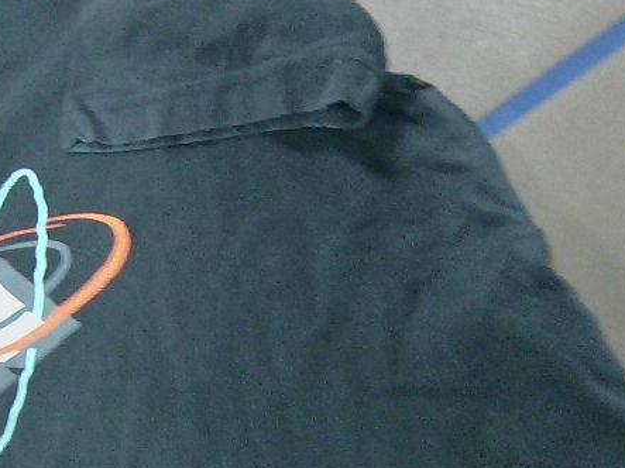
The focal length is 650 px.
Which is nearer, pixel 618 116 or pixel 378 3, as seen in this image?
pixel 618 116

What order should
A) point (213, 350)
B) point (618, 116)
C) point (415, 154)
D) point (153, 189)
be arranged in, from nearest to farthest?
point (618, 116)
point (415, 154)
point (213, 350)
point (153, 189)

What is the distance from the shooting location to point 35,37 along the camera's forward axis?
1.229ft

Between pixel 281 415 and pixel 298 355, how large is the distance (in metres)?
0.026

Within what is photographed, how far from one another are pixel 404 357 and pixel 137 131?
0.577ft

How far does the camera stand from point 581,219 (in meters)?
0.251

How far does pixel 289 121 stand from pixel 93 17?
13.9cm

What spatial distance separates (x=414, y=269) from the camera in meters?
0.268

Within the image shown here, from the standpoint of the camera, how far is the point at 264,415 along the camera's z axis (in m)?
0.278

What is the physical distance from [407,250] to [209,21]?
0.135 m

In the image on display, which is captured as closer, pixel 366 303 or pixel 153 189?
pixel 366 303

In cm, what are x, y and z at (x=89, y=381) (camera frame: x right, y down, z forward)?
(-11.3, 7.5, 32.2)

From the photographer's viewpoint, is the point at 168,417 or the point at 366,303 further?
the point at 168,417

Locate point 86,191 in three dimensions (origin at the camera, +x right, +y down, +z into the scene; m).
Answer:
(-0.121, -0.023, 0.344)

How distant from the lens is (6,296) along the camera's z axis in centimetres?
35.6

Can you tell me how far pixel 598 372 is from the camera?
0.237 meters

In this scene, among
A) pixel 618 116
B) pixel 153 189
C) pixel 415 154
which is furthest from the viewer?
pixel 153 189

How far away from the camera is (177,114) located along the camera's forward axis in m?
0.318

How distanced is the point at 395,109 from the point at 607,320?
0.116 metres

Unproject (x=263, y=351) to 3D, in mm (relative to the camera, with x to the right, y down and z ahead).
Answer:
(-22, 52, 284)

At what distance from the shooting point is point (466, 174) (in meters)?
0.264

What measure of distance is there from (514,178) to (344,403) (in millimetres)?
112

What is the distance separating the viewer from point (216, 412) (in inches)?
11.37
